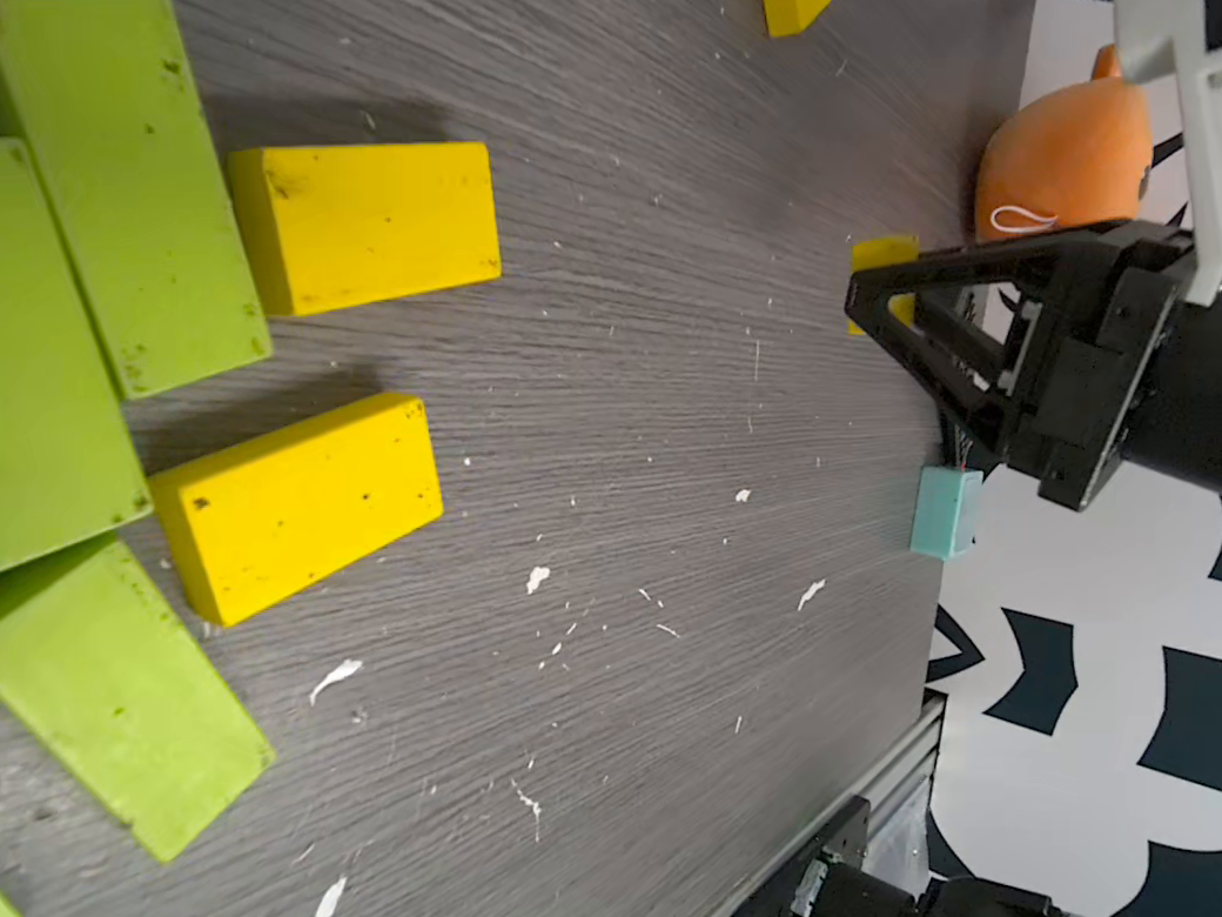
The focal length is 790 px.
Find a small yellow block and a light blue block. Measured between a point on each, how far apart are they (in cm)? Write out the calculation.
Small yellow block: at (280, 508), depth ≈ 16.8 cm
Light blue block: at (946, 489), depth ≈ 57.1 cm
Gap in the image plane ≈ 31.5 cm
Depth gap = 57.1 - 16.8 = 40.3 cm
Distance = √(gap in the image plane² + depth gap²) = √(31.5² + 40.3²) = 51.2 cm
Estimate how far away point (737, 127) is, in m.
0.306
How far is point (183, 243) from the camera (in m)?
0.145
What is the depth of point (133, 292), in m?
0.139
